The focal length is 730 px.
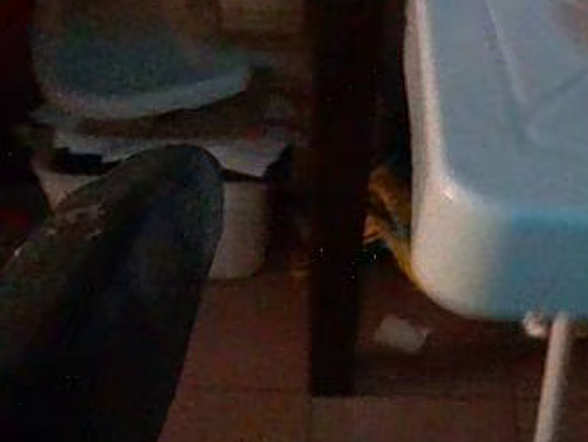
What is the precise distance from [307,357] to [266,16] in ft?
1.552

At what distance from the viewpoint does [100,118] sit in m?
0.936

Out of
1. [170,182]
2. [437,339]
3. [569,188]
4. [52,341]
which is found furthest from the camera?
[437,339]

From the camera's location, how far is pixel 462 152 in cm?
22.8

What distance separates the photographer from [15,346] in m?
0.066

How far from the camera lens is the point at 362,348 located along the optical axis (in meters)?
0.969

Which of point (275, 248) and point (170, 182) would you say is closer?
point (170, 182)

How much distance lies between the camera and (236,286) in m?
1.043

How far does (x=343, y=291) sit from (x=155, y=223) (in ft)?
2.431

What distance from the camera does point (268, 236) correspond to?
103.1 centimetres

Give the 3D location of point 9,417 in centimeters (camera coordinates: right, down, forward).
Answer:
(-2.2, 1.5, 6.4)

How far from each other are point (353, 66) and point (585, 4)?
1.014 ft

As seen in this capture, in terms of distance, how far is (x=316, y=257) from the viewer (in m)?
0.785

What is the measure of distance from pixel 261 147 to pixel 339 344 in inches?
10.23

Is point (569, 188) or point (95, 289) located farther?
point (569, 188)

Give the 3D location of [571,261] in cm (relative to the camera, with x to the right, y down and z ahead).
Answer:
(8.0, 1.2, 20.3)

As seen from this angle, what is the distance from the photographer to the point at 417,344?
0.969m

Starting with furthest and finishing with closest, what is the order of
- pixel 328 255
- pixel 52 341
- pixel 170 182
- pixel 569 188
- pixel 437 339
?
pixel 437 339
pixel 328 255
pixel 569 188
pixel 170 182
pixel 52 341

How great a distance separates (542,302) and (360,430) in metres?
0.723

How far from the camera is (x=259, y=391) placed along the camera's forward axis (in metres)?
0.937

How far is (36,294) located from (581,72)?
0.244 metres

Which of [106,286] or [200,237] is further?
[200,237]

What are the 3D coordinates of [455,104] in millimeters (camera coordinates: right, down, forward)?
(57, -41, 249)
